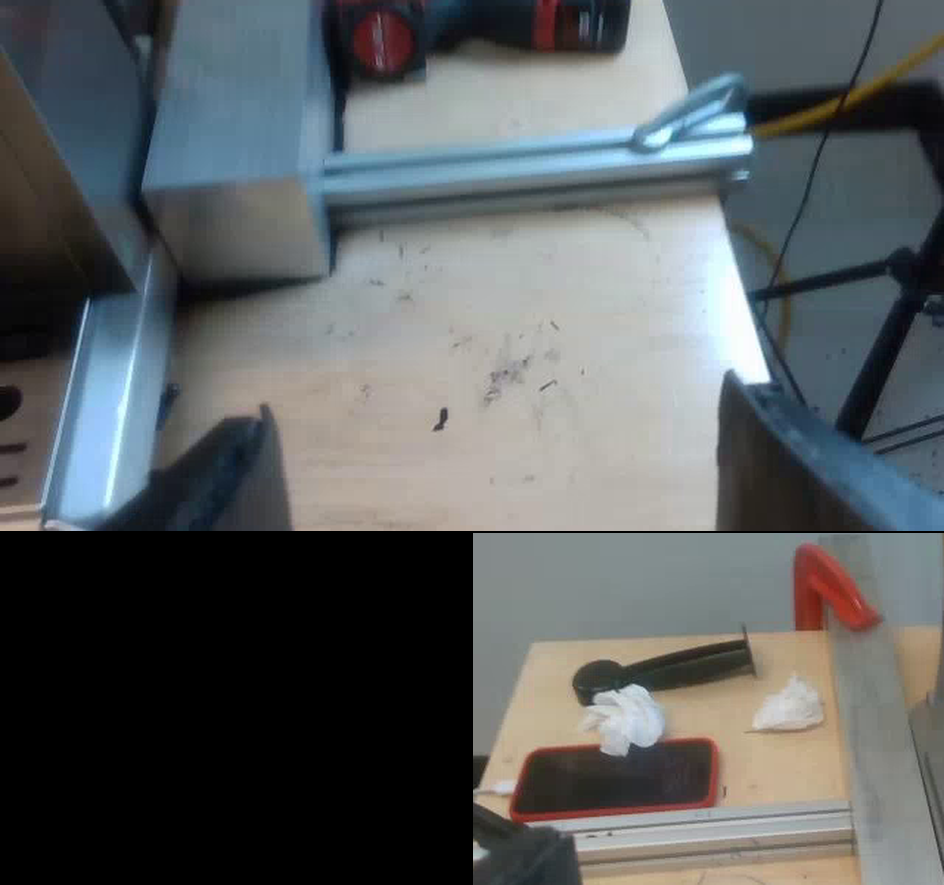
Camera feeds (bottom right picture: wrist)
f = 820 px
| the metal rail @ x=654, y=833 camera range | 56.8 centimetres |
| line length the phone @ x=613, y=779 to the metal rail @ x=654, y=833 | 7.8 centimetres |
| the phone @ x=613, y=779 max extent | 15.0 centimetres |
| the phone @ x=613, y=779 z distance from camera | 62.5 centimetres |
